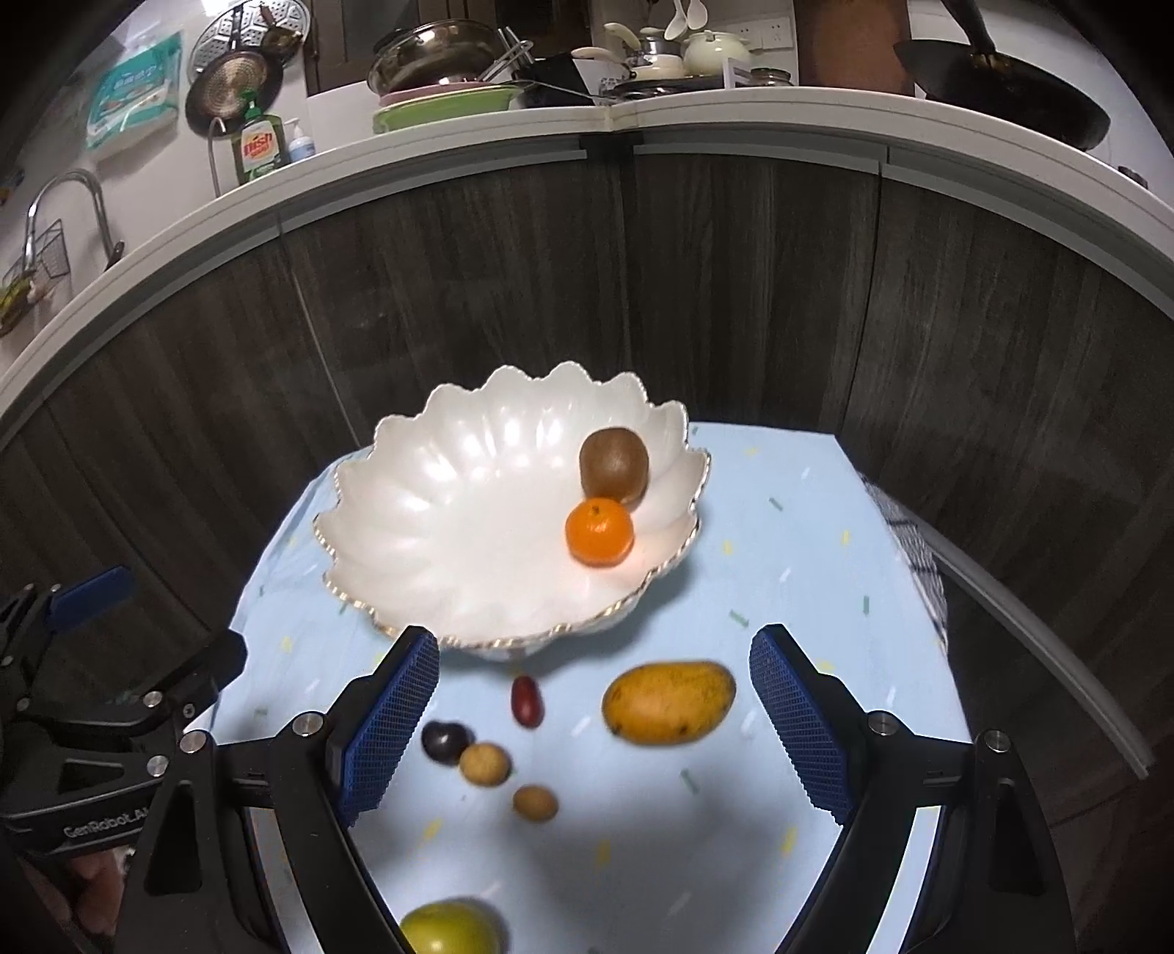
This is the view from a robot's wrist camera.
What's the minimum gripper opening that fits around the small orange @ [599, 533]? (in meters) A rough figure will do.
roughly 0.05 meters
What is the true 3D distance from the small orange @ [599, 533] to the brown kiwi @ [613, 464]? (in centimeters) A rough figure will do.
Just about 6 centimeters.
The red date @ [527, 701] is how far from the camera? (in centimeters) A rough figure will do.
24 centimeters, roughly.
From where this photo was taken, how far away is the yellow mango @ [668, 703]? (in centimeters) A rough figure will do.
Depth: 21 centimeters.
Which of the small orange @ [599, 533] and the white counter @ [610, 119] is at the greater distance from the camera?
The white counter is the farther one.
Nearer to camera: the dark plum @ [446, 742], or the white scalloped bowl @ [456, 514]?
Looks like the dark plum.
